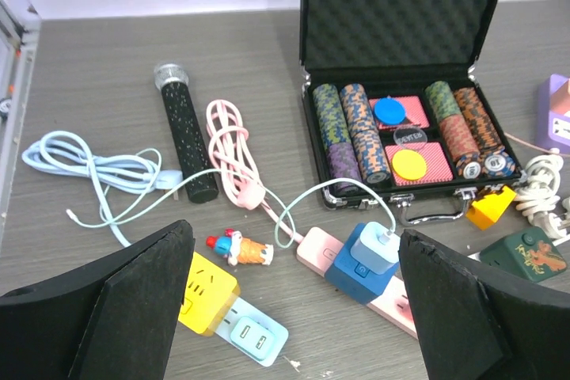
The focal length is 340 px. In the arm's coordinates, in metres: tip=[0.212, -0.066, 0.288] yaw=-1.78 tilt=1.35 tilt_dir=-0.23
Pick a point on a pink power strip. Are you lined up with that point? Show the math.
Pink power strip: at (319, 247)
Going straight down, the gripper lands at: (276, 317)
Error right in the image: about 0.049 m
Error up in the image: about 0.078 m
Image right, in the arm's axes = (cos(yaw), sin(yaw)) = (cos(-1.78), sin(-1.78)) = (-0.208, -0.978)
Image up, in the arm's axes = (-sin(yaw), cos(yaw)) = (0.978, -0.208)
Move = error right * image right + error up * image up = 0.049 * (-0.208, -0.978) + 0.078 * (0.978, -0.208) = (0.066, -0.064) m
New position = tip + move = (0.212, -0.066) + (0.066, -0.064) = (0.278, -0.130) m
Distance to move = sqrt(0.066^2 + (-0.064)^2) = 0.092 m
Lined up (within 0.02 m)? 0.092 >= 0.02, so no
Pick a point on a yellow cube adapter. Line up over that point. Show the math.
Yellow cube adapter: at (211, 289)
Going straight down, the gripper lands at: (276, 317)
Error right in the image: about -0.064 m
Error up in the image: about 0.014 m
Image right, in the arm's axes = (cos(yaw), sin(yaw)) = (cos(-1.78), sin(-1.78)) = (-0.208, -0.978)
Image up, in the arm's axes = (-sin(yaw), cos(yaw)) = (0.978, -0.208)
Move = error right * image right + error up * image up = -0.064 * (-0.208, -0.978) + 0.014 * (0.978, -0.208) = (0.027, 0.060) m
New position = tip + move = (0.212, -0.066) + (0.027, 0.060) = (0.239, -0.006) m
Distance to move = sqrt(0.027^2 + 0.060^2) = 0.066 m
Lined up to begin with (within 0.02 m)? 0.066 >= 0.02, so no
